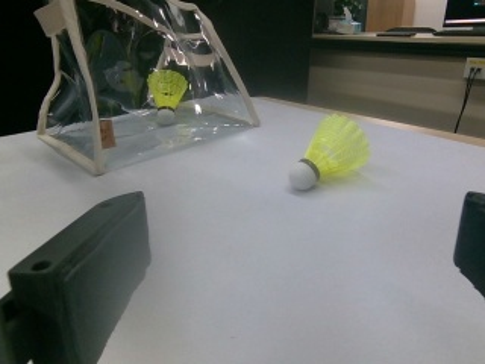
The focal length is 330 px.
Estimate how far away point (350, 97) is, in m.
1.698
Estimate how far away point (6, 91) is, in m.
0.700
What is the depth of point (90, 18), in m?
0.371
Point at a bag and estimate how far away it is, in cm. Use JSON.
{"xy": [211, 114], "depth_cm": 50.9}
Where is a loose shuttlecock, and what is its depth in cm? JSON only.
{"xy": [334, 147], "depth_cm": 32.0}
